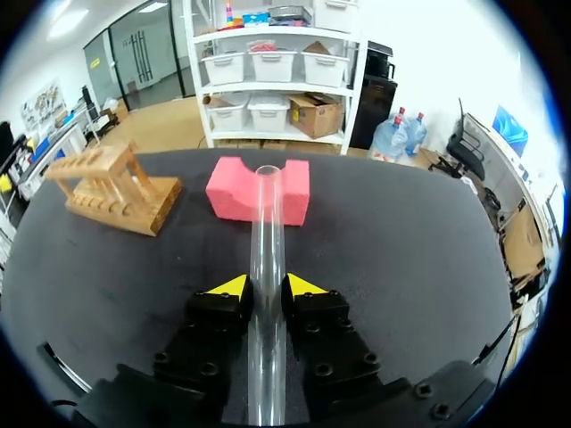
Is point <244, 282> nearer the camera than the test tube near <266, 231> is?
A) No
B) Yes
B
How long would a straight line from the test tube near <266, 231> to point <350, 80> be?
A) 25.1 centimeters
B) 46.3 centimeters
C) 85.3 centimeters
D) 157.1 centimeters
D
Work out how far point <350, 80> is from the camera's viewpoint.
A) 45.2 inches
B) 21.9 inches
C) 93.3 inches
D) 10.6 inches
A
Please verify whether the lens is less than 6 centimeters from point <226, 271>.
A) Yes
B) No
B
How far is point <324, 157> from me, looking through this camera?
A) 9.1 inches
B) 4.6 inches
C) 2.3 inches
A
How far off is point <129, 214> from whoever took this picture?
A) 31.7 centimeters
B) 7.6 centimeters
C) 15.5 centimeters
C
